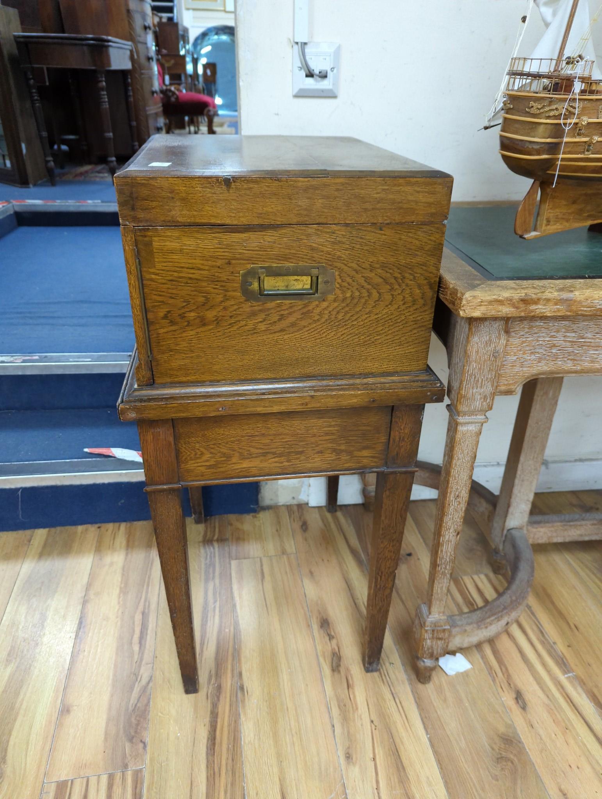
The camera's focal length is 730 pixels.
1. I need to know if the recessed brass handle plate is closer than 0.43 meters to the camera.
no
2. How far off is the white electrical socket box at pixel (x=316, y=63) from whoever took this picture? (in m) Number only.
1.254
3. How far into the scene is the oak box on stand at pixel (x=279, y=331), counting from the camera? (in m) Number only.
0.917
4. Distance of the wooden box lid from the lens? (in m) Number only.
0.830
